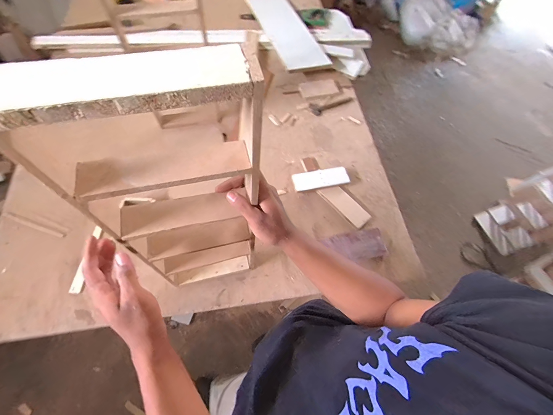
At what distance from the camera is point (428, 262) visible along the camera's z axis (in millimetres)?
1560

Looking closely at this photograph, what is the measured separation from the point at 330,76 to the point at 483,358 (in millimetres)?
1137

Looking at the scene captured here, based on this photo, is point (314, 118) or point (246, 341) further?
point (246, 341)

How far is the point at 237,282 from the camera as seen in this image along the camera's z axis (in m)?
0.731

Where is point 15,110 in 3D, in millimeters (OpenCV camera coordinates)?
(-179, -66, 181)

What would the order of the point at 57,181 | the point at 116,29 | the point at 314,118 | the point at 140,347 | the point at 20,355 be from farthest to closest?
1. the point at 20,355
2. the point at 314,118
3. the point at 116,29
4. the point at 140,347
5. the point at 57,181

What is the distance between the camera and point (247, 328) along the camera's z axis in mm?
1356

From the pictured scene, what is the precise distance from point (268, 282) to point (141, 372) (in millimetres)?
437

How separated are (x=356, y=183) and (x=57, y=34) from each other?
49.39 inches

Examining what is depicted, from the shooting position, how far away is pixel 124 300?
12.98 inches

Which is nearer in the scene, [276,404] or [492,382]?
[492,382]

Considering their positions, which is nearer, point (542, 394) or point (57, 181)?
point (542, 394)

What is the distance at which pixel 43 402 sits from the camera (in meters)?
1.168

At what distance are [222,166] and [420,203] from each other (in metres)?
1.637

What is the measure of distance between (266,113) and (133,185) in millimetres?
800

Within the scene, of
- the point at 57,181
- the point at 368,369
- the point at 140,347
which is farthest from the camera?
the point at 140,347

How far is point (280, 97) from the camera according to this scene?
40.88 inches

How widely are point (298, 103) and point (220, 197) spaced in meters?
0.763

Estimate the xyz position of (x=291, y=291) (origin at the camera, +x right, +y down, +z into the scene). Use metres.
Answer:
(0.043, 0.236, 0.743)

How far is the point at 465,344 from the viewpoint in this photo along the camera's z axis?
239 millimetres

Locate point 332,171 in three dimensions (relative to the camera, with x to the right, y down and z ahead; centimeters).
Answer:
(18.8, -12.2, 88.2)

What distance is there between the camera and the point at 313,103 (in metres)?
1.061

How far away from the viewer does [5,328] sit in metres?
0.640
